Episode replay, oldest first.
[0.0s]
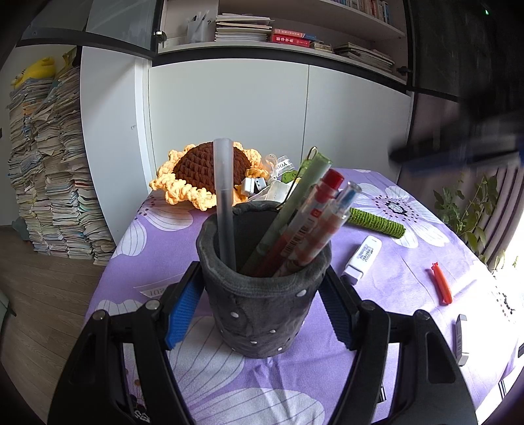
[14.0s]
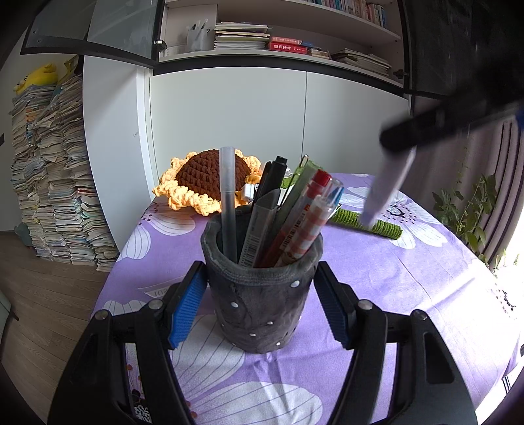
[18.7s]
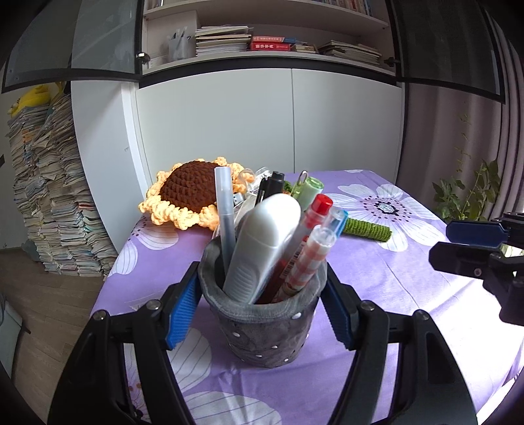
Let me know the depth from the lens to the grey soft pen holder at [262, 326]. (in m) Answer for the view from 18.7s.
0.079 m
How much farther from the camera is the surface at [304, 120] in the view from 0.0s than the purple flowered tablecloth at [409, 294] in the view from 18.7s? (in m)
0.446 m
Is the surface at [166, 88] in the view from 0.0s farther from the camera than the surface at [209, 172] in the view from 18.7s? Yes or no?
yes
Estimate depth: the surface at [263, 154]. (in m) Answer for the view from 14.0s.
0.664 m
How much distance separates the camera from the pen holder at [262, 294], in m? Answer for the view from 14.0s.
0.089 m
